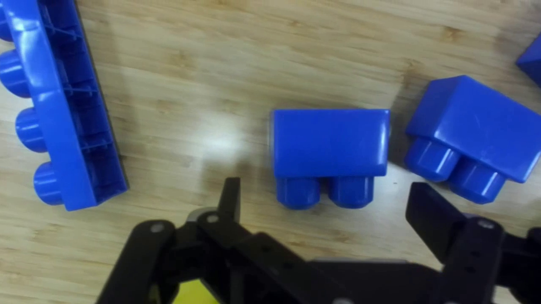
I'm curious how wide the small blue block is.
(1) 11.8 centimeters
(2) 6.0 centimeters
(2)
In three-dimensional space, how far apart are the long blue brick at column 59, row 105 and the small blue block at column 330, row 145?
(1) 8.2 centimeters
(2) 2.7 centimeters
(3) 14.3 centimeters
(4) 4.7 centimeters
(3)
